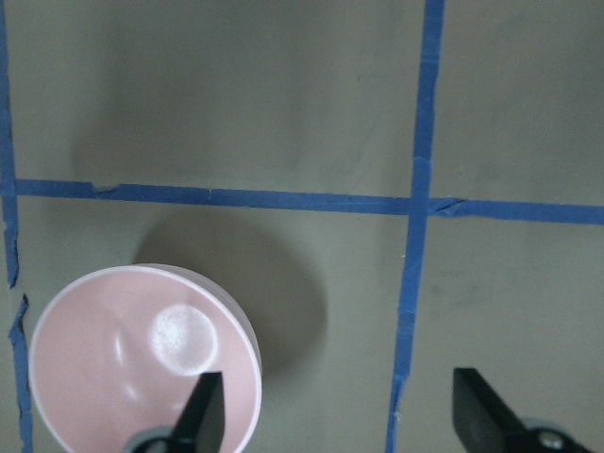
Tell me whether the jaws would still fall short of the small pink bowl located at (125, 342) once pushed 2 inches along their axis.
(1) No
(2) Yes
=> (2) Yes
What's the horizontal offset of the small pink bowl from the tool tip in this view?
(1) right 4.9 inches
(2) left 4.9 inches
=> (2) left 4.9 inches
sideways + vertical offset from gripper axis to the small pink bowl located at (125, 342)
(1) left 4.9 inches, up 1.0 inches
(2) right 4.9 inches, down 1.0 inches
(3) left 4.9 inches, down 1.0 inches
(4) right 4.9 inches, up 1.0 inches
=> (3) left 4.9 inches, down 1.0 inches
